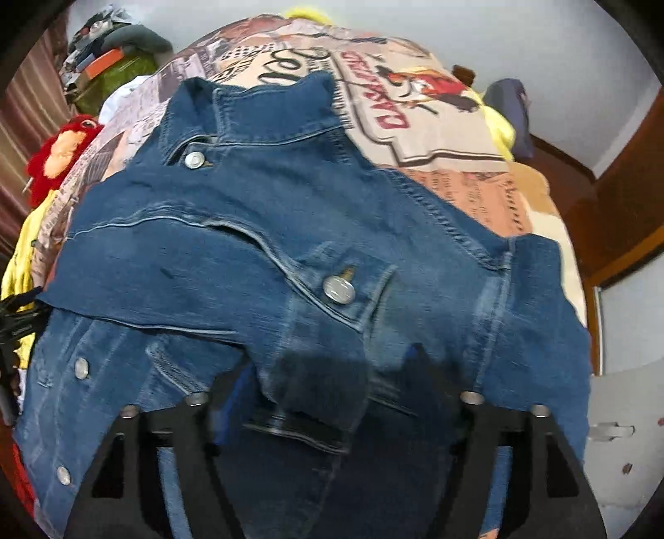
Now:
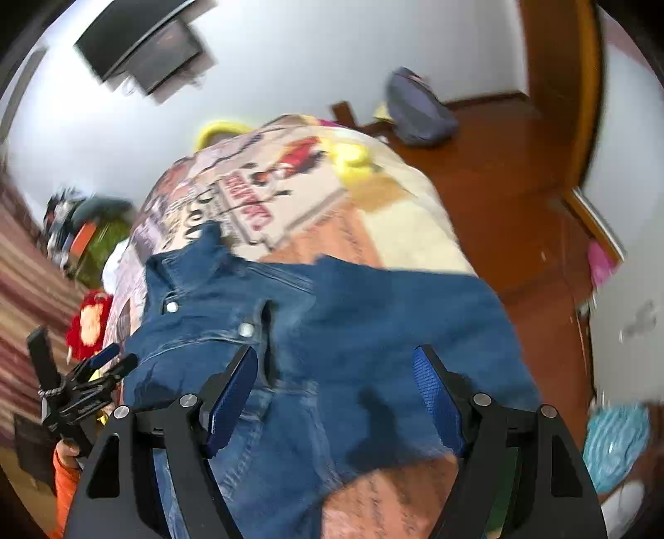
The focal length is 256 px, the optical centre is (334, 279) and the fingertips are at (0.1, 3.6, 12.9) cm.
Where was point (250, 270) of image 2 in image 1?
[383, 173]
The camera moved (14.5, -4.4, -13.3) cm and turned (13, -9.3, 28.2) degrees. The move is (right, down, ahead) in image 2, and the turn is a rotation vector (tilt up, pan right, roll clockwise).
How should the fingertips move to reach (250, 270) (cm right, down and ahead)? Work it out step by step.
In image 1: (383, 173)
Lens distortion: small
With the camera's turn undone = (383, 173) rotated by (-13, 9.3, -28.2) degrees = (380, 213)
Disparity in x = 380 - 250 = 130 px
Pixels from centre = 380 - 334 = 46 px
Depth = (focal length * move right - pixels from centre * move ahead) / disparity = (256 * 14.5 - 46 * (-13.3)) / 130 = (3712 - (-611.8)) / 130 = 4323.8 / 130 = 33.3 cm
Right of the camera ~ -11.4 cm
Down from the camera ~ -1.3 cm
From the fingertips = (right, down, depth) - fingertips = (-11.4, -1.3, 33.3) - (0.1, 3.6, 12.9) = (-11.5, -4.9, 20.4) cm
Would closing now pinch that exact spot? no
